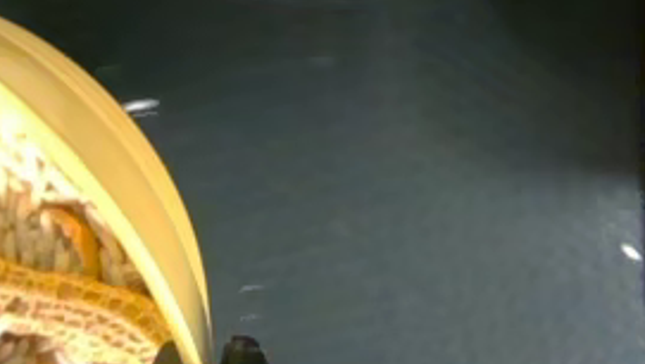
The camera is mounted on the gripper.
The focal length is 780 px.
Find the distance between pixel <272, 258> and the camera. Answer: 21.9 centimeters
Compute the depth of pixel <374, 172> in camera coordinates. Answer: 21.9 centimeters
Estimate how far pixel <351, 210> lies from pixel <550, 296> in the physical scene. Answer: 6.5 centimeters
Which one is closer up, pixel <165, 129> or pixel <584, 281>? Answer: Pixel <165, 129>
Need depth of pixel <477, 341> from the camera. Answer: 23.8 centimeters
